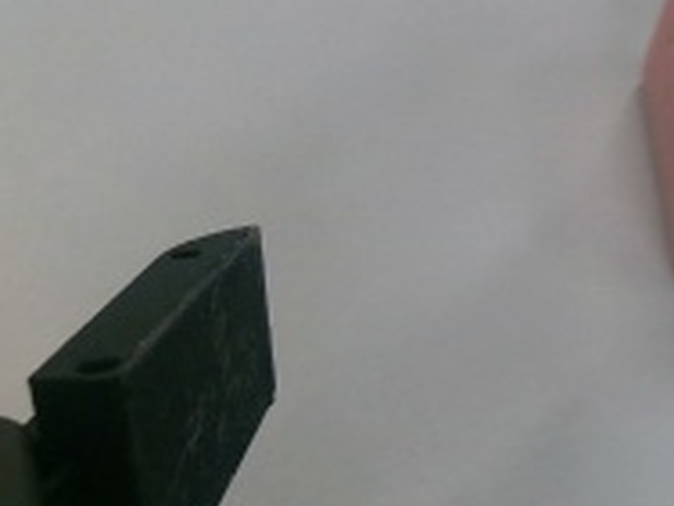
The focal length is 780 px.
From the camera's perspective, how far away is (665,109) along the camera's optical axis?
0.660 ft

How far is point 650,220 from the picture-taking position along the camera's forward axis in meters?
0.206

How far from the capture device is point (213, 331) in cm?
9.4

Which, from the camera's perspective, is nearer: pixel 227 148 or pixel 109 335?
pixel 109 335

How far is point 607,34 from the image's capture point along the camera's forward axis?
24.0cm

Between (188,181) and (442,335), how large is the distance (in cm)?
8.5

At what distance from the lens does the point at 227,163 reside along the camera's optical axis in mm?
231

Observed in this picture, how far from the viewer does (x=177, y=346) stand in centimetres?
8.6

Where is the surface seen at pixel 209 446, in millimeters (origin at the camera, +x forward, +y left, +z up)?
(92, 14, -22)

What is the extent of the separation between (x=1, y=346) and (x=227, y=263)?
133 millimetres

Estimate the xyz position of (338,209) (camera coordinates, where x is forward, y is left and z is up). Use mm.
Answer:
(219, -1, 12)

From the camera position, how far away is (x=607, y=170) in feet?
0.708

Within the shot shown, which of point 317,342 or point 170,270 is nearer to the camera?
point 170,270

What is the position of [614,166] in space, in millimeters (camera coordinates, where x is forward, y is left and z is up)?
(216, -80, 25)

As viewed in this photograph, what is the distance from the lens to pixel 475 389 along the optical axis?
7.45 inches

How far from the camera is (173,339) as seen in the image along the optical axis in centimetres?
8.6

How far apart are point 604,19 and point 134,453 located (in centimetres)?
21.7

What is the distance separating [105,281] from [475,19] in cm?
13.5

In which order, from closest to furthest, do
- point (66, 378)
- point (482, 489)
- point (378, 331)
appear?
point (66, 378)
point (482, 489)
point (378, 331)

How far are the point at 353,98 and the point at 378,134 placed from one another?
0.050ft

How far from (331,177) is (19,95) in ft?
0.316

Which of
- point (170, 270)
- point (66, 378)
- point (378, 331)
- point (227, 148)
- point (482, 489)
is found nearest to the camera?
point (66, 378)
